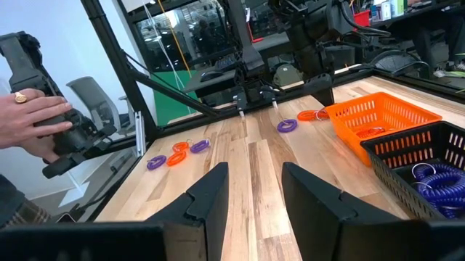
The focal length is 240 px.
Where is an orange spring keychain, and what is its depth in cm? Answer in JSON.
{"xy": [178, 156], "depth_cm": 59.0}
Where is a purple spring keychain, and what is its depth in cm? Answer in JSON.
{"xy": [157, 162], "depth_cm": 59.9}
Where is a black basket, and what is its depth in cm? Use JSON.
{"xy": [430, 143], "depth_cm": 31.2}
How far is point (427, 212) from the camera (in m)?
0.216
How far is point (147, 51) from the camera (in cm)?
308.5
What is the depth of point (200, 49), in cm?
310.2
